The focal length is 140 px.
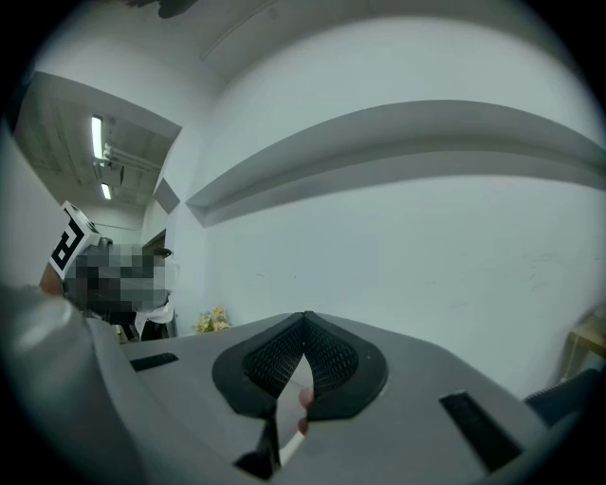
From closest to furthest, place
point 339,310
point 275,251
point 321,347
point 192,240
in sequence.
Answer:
1. point 321,347
2. point 339,310
3. point 275,251
4. point 192,240

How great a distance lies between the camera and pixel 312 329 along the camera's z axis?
85mm

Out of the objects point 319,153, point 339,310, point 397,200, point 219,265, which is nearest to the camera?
point 397,200

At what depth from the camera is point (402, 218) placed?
35.8 cm

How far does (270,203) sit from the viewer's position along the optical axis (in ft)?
1.95

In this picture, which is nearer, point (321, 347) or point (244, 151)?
point (321, 347)

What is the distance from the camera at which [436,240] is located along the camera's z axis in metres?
0.31

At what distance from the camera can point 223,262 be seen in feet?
2.36

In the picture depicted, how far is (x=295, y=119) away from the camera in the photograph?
373 mm

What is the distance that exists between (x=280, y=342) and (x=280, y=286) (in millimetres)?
478

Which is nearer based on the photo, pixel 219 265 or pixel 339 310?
pixel 339 310

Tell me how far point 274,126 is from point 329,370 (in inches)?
23.63

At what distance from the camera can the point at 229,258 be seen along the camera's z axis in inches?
27.23

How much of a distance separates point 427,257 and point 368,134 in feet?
1.32

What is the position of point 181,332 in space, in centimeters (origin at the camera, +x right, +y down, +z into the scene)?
(-75.5, 56.0, 64.6)

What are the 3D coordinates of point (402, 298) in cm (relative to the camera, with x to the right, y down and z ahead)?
(27.5, 15.5, 33.5)

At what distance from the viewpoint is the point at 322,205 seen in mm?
480

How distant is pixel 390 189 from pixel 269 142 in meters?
0.41

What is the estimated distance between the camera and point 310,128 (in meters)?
0.35

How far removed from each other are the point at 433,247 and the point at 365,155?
14.19 inches

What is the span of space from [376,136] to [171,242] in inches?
47.53

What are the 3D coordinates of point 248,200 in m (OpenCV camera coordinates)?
(-0.266, -0.205, 0.666)

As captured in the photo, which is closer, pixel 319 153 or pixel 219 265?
pixel 319 153
